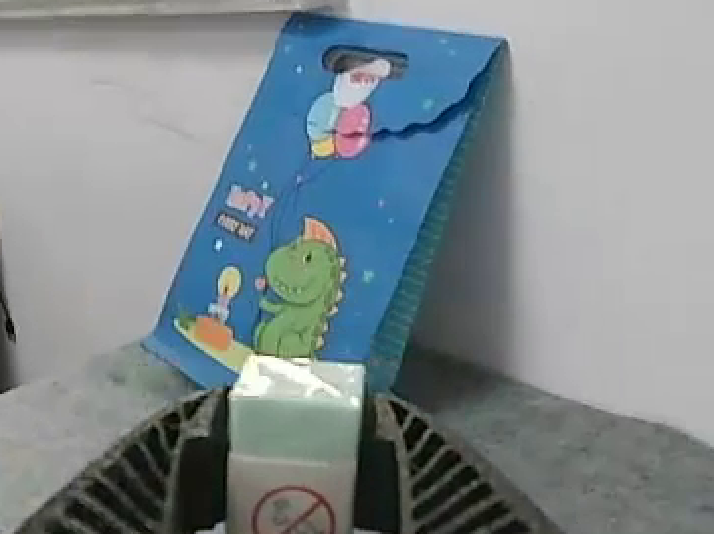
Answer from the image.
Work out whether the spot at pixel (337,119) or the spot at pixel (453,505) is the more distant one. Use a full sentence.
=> Of the pair the spot at pixel (337,119) and the spot at pixel (453,505), the one farther out is the spot at pixel (337,119).
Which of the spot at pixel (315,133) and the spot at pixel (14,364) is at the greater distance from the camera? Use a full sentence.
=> In terms of distance to the camera, between the spot at pixel (315,133) and the spot at pixel (14,364) the larger belongs to the spot at pixel (14,364).
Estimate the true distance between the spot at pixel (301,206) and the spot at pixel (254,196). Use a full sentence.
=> The vector from the spot at pixel (301,206) to the spot at pixel (254,196) has a length of 4.7 centimeters.
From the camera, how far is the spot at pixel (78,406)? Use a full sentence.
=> From where the picture was taken, the spot at pixel (78,406) is about 59.8 centimeters away.
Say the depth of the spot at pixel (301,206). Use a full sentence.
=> Looking through the camera, the spot at pixel (301,206) is about 56.6 centimeters away.
